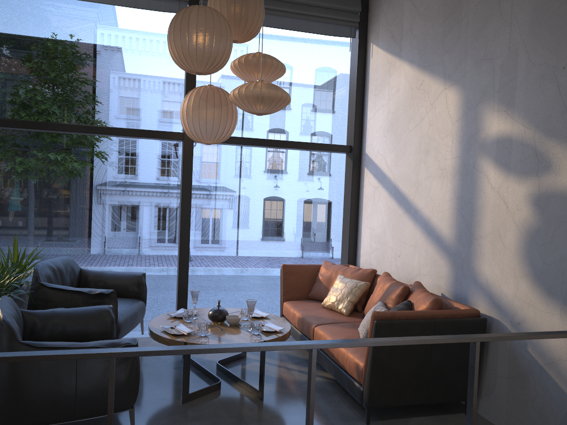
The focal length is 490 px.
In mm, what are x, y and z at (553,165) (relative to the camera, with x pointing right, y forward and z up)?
(1563, 2837, 270)

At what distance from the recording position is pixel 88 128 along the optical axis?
4.66 meters

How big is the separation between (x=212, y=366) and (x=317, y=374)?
2.87ft

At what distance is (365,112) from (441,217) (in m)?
1.86

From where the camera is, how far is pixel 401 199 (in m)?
4.51

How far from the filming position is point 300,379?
3.88 meters

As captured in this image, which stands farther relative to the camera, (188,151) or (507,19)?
(188,151)

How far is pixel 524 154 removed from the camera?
3.06m

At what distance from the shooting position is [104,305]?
379 cm

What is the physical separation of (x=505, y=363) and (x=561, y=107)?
1.62m

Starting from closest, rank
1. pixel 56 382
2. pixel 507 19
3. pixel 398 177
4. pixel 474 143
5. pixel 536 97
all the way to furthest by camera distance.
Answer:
1. pixel 56 382
2. pixel 536 97
3. pixel 507 19
4. pixel 474 143
5. pixel 398 177

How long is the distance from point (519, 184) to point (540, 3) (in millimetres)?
1099

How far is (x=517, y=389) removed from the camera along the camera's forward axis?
3045 mm

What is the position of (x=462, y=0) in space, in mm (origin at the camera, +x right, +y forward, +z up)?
(1359, 3726, 1611)

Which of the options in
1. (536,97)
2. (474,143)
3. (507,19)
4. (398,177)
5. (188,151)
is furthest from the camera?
(188,151)

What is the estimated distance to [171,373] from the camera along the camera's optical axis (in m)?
3.89

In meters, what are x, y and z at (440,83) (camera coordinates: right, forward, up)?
(1.27, 3.97, 1.04)

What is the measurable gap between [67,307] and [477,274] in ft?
10.0

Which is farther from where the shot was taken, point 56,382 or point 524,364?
point 524,364

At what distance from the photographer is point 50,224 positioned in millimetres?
4743

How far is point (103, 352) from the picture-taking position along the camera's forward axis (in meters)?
1.74

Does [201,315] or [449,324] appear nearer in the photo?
[449,324]

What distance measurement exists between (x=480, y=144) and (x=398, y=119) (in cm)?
125
